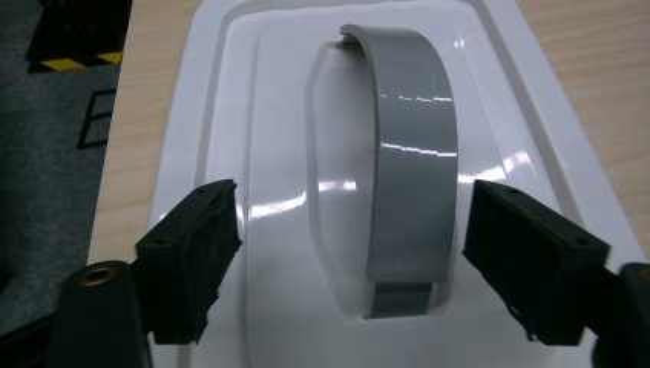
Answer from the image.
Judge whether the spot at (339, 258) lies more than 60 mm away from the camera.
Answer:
Yes
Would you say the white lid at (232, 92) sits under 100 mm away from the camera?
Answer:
No
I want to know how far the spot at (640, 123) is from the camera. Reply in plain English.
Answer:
Somewhere near 146 mm.
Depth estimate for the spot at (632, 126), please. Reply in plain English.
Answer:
It's about 145 mm away.
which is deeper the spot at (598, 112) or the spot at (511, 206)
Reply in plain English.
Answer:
The spot at (598, 112), I'd say.
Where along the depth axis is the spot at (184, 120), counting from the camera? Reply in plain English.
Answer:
141 mm.
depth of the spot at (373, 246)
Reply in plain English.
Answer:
About 94 mm.
